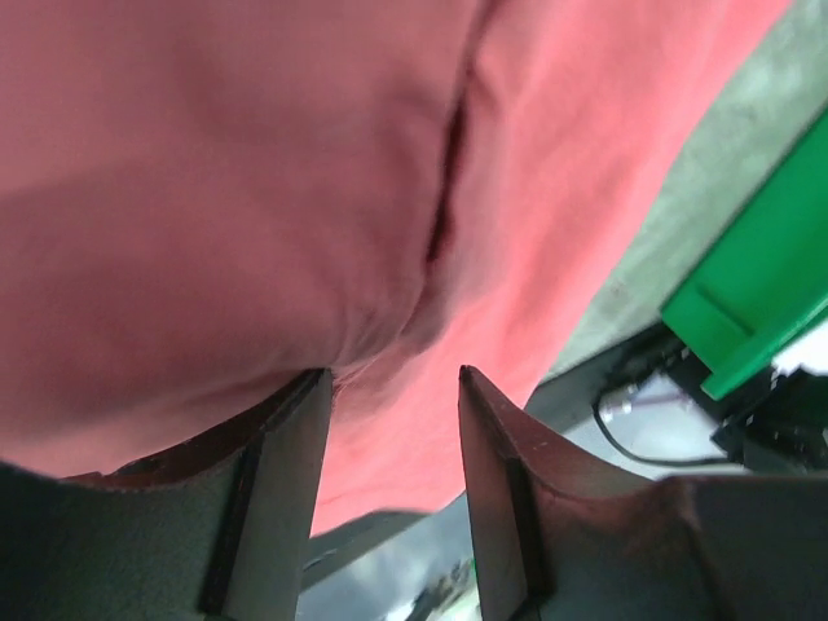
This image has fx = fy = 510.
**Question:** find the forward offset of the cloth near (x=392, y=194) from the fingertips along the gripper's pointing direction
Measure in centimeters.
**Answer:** 1.6 cm.

